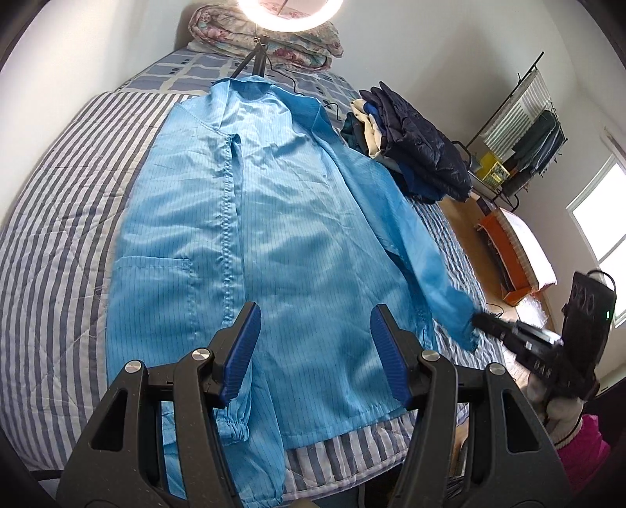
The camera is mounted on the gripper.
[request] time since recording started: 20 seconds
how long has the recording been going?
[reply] 20 seconds
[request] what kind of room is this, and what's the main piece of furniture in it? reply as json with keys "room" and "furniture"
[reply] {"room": "bedroom", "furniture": "bed"}
[request] The light-blue coat at [273, 234] — depth, in centimeters? Just the number.
[reply] 31.6
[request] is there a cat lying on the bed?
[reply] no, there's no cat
[request] How far back from the lens is the point at [149, 189], in centimeters? Just the number.
[reply] 26.9
[request] Please determine whether the point at [192, 200] is closer to the camera than the point at [313, 411].
[reply] No
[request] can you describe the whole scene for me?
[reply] a shiny blue garment is spread out on a bed with striped covers, with black gripper jaws reaching in from the bottom and another black device near its sleeve on the right. behind it there's a pile of dark folded clothes, a folded floral quilt and a glowing ring light on a stand. a clothes rack and a bright window are off to the right.
